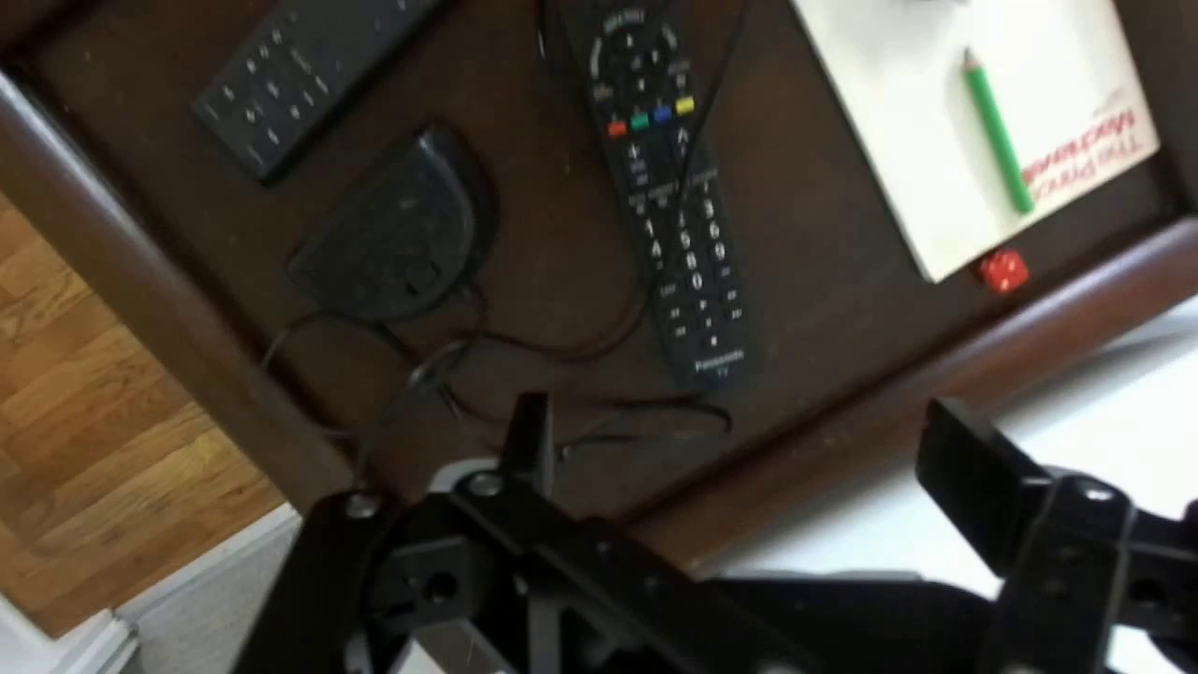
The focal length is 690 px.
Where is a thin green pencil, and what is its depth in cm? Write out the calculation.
Location: (1000, 140)
Edges: (965, 48), (1025, 214)
Apparent size = √((1025 − 965)² + (214 − 48)²) = 177 px
Real size ≈ 9.0 cm
Distance from the camera = focal length × real size ÷ apparent size = 690 × 9.0 ÷ 177 = 35.1 cm
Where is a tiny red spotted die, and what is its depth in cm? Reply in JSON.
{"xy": [1003, 270], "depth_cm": 35.8}
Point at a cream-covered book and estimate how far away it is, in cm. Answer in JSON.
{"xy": [898, 113], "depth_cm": 33.6}
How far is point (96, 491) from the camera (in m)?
1.138
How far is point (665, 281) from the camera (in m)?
0.339
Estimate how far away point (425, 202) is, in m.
0.313
